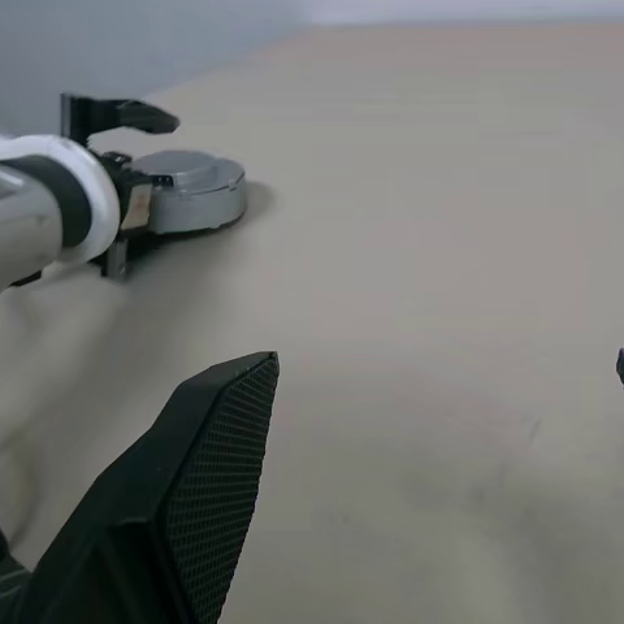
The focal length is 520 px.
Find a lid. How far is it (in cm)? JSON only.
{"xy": [193, 181], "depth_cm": 32.3}
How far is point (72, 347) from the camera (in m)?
0.284
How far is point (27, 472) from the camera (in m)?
0.220
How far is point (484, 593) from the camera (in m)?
0.144
